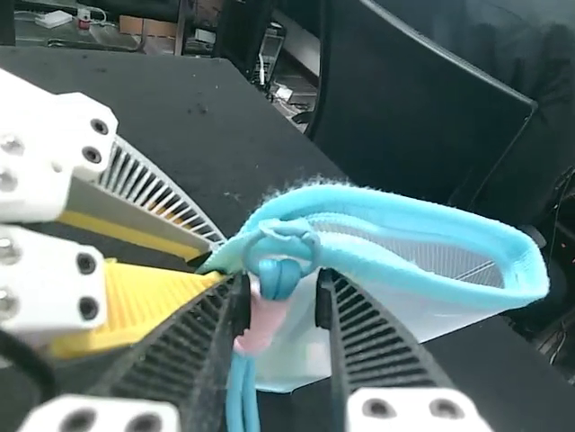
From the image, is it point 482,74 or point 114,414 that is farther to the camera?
point 482,74

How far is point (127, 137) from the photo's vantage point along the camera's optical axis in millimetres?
449

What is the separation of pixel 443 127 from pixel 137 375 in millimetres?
645

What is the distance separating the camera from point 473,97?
0.588m

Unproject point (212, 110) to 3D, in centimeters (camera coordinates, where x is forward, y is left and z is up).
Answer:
(54.9, 9.3, 13.8)

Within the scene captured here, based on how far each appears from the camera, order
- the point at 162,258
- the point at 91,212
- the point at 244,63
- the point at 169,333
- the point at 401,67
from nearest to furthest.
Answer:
1. the point at 169,333
2. the point at 91,212
3. the point at 162,258
4. the point at 401,67
5. the point at 244,63

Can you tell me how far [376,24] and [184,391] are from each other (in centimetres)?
68.9

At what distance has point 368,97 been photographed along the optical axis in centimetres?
72.5

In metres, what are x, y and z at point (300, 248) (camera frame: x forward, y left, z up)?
(0.142, -0.007, -0.013)

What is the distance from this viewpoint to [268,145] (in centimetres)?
53.5

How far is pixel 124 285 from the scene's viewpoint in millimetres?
122

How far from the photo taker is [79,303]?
10.2cm

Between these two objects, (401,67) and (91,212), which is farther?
(401,67)

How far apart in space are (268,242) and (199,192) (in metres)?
0.290

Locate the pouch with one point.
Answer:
(423,271)

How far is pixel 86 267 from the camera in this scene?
4.25 inches

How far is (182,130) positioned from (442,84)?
0.391 m

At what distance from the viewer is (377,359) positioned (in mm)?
90
